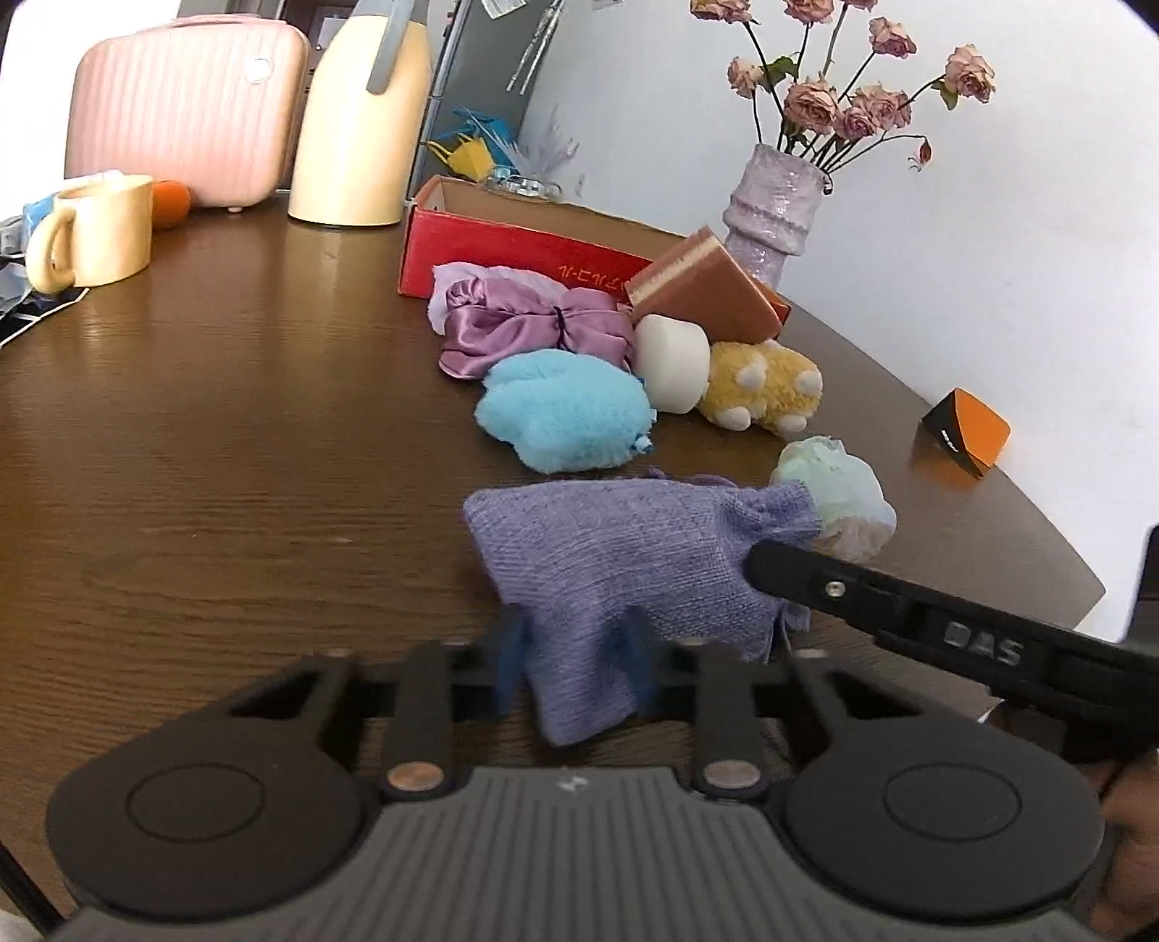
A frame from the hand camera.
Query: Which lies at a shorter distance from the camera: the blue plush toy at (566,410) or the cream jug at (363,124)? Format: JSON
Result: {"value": "blue plush toy"}
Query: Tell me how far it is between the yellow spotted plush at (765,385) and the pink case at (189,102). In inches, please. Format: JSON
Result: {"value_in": 25.6}
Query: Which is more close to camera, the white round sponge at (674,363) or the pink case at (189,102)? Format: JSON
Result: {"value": "white round sponge"}
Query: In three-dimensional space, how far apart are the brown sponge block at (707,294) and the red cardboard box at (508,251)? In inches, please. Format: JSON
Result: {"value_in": 6.1}
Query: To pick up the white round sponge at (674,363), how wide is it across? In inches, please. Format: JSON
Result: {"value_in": 1.8}
